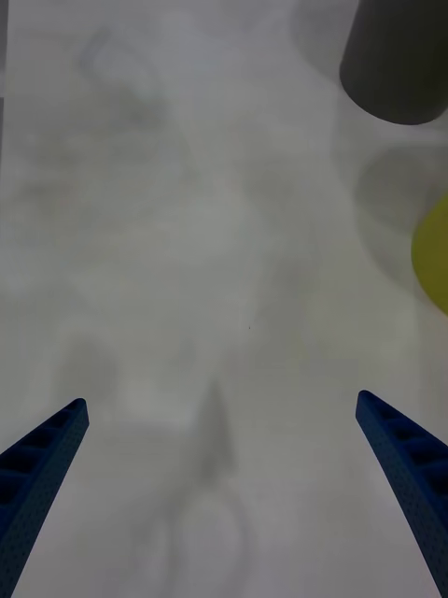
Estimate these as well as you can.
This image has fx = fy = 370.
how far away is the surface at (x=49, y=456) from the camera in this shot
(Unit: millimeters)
107
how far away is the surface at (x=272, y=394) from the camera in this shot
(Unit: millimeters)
329
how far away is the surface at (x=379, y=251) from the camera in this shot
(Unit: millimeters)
405
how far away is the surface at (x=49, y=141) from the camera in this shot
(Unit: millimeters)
406
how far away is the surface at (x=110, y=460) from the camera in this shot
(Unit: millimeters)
292
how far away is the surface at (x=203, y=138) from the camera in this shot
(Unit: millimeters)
437
